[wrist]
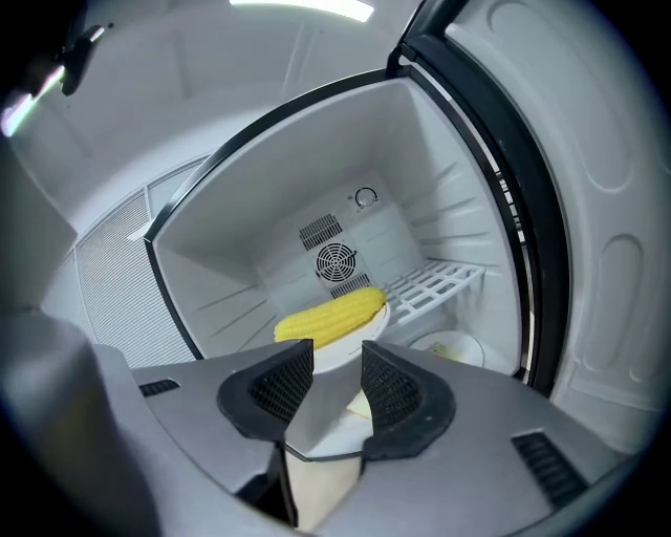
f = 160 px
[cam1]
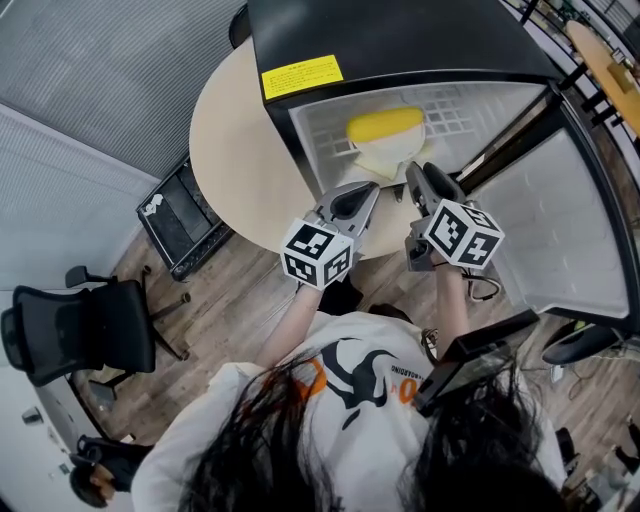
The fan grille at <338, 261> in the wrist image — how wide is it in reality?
8.0 centimeters
